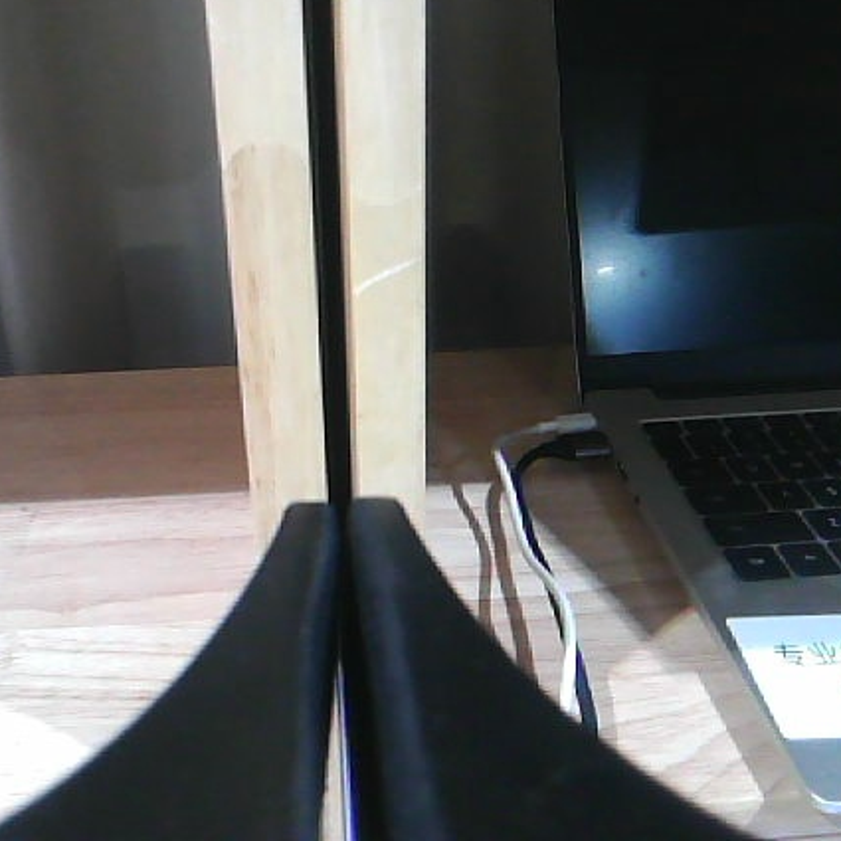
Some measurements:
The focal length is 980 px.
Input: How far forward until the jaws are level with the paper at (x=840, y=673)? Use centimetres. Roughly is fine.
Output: 14 centimetres
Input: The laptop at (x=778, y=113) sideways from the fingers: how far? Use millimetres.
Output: right by 203 millimetres
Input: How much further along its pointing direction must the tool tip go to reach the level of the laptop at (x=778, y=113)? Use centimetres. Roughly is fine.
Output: 34 centimetres
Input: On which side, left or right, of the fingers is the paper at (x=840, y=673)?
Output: right
